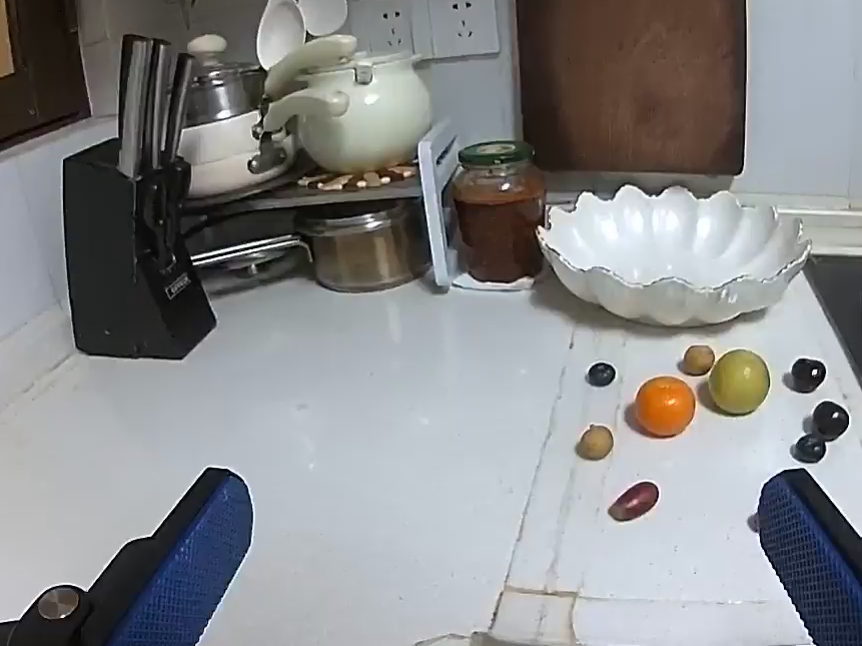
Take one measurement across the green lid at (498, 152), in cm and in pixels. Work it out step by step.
True size ≈ 7.7 cm
Endpoints: (459, 157), (531, 149)
Apparent size = √((531 − 459)² + (157 − 149)²) = 72 px
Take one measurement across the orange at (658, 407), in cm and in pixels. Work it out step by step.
True size ≈ 4.4 cm
Endpoints: (634, 407), (695, 407)
Apparent size = 695 − 634 = 61 px
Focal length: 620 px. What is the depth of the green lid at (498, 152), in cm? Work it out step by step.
Distance = focal length × true size ÷ apparent size = 620 × 7.7 ÷ 72 = 66.3 cm
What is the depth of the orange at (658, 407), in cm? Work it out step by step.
Distance = focal length × true size ÷ apparent size = 620 × 4.4 ÷ 61 = 44.7 cm
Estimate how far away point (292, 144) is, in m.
0.707
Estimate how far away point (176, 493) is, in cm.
40.3
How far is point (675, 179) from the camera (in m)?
0.742
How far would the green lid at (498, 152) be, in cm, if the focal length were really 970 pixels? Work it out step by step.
Distance = focal length × true size ÷ apparent size = 970 × 7.7 ÷ 72 = 103.7 cm
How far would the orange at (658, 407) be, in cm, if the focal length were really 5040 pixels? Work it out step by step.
Distance = focal length × true size ÷ apparent size = 5040 × 4.4 ÷ 61 = 363.5 cm
